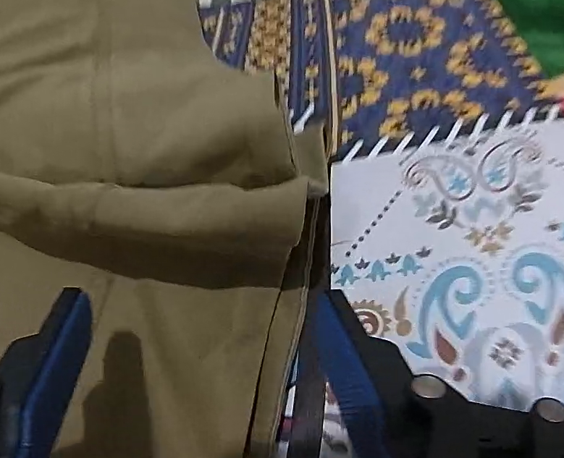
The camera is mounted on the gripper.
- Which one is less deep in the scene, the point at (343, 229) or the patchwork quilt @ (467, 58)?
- The point at (343, 229)
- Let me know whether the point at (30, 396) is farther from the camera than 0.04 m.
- Yes
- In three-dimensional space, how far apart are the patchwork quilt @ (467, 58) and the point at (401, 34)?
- Roughly 0.04 m
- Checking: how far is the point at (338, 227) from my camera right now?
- Roughly 0.16 m
